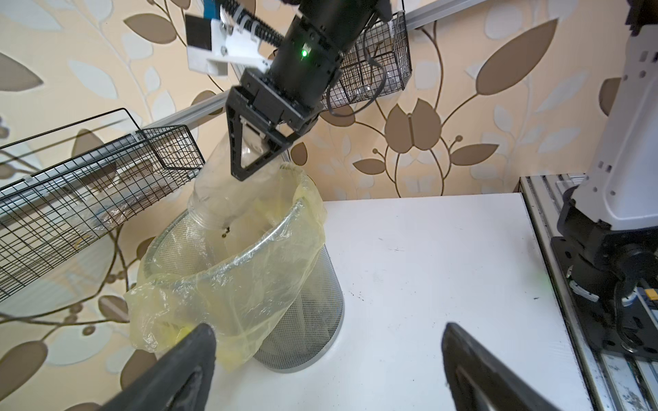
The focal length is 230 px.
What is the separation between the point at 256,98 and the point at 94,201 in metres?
0.452

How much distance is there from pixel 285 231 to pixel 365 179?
0.566m

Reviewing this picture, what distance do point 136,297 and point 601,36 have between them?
0.823m

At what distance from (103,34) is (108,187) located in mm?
286

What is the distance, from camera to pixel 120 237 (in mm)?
474

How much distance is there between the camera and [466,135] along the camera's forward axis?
1.952ft

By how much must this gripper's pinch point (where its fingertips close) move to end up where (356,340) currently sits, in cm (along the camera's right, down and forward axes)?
(5.2, 18.1, 32.5)

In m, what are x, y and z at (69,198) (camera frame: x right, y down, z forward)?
(-0.454, -0.011, 0.403)

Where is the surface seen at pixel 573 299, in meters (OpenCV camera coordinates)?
(0.376, 0.134, 0.352)

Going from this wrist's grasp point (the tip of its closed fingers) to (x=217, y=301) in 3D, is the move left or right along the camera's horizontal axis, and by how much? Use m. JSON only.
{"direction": "left", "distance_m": 0.124}

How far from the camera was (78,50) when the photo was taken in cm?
42.8

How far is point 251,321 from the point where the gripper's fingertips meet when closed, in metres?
0.213

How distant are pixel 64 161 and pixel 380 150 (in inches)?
27.48

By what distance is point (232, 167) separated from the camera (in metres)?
0.251

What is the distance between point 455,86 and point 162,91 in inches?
27.48

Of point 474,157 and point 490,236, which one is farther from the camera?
point 474,157

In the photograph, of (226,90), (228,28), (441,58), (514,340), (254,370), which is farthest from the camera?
(226,90)

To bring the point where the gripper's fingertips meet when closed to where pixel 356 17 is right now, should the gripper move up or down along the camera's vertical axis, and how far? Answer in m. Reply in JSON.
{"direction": "up", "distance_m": 0.204}

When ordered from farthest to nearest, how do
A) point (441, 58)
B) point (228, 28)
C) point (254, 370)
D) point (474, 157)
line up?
point (474, 157) > point (441, 58) > point (254, 370) > point (228, 28)

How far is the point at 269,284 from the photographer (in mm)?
276

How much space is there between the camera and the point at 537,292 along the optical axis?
0.382 metres

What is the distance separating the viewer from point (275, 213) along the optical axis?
46.2 cm

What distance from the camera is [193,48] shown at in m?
0.234

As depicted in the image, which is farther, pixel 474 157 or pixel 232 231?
pixel 474 157

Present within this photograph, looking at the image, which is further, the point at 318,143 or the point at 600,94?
the point at 318,143

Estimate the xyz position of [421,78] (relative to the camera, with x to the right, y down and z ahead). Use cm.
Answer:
(22.7, -29.3, 56.5)

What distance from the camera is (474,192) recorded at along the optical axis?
67.2cm
